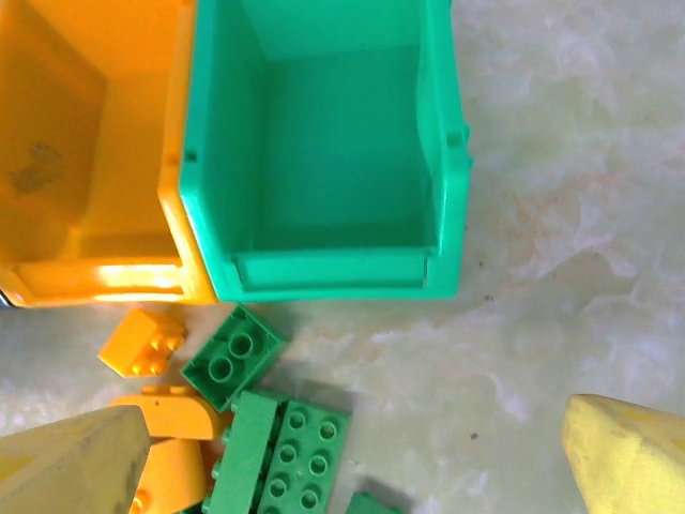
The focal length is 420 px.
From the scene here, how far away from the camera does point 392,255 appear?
195 millimetres

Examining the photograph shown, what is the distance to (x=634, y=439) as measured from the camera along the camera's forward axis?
7.1cm

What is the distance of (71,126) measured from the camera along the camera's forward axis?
0.263m

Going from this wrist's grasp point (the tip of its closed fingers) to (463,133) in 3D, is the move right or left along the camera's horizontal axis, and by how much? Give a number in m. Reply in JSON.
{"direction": "right", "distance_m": 0.047}

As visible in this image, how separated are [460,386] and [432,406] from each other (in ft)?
0.059

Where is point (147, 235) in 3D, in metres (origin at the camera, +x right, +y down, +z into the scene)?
(-0.126, -0.014, 0.263)

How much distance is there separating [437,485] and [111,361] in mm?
180

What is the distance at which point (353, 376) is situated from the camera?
0.748ft

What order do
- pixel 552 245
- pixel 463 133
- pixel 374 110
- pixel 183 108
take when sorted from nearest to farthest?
1. pixel 463 133
2. pixel 183 108
3. pixel 552 245
4. pixel 374 110

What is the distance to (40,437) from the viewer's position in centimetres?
7.5

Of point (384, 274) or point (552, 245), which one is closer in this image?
point (384, 274)

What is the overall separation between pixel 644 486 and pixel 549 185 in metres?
0.198

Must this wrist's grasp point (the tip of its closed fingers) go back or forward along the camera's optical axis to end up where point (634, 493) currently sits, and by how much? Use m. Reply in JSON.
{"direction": "back", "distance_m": 0.021}

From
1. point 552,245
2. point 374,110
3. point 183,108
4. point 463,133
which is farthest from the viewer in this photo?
point 374,110

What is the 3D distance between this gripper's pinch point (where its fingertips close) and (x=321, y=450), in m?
0.124

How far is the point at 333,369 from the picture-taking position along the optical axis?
230 millimetres

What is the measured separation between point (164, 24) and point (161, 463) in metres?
0.247

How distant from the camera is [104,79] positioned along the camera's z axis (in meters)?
0.292

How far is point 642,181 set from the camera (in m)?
0.230

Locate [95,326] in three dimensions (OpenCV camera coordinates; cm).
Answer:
(-15.6, 4.3, 25.8)

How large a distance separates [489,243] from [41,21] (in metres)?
0.292

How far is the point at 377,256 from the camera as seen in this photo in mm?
197

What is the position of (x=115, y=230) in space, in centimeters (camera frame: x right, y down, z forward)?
(-14.8, -1.7, 26.6)

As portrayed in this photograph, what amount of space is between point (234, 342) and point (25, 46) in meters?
0.205

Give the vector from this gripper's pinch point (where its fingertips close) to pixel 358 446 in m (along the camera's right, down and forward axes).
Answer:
(0.005, 0.063, 0.126)

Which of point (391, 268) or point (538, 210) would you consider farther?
point (538, 210)
